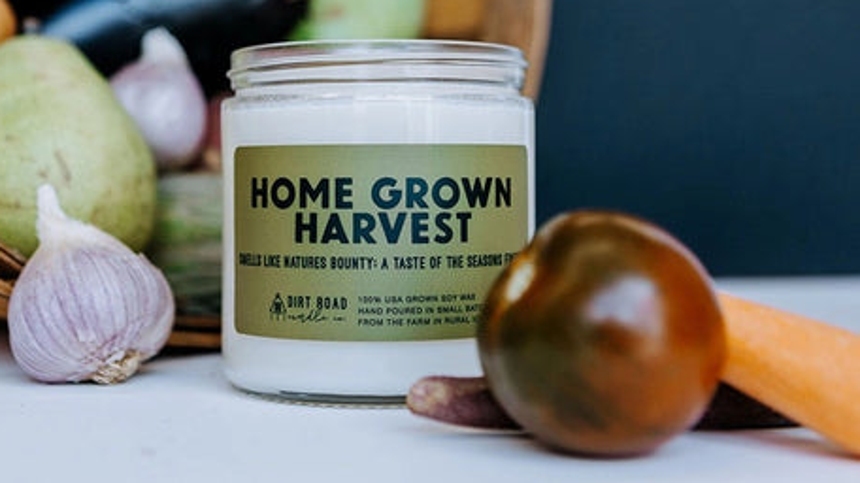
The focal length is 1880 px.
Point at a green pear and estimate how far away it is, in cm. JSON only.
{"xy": [46, 146], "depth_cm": 55.3}
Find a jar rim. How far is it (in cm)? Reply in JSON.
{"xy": [376, 59], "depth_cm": 47.9}
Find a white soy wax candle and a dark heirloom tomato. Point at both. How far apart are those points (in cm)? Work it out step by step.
White soy wax candle: at (366, 210), depth ≈ 46.9 cm
Dark heirloom tomato: at (602, 334), depth ≈ 40.7 cm
Difference across the image ≈ 5.7 cm
Depth difference = 46.9 − 40.7 = 6.2 cm
Straight-line distance = √(difference across the image² + depth difference²) = √(5.7² + 6.2²) = 8.4 cm
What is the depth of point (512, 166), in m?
0.49
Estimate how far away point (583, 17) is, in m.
0.83
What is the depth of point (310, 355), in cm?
47.5
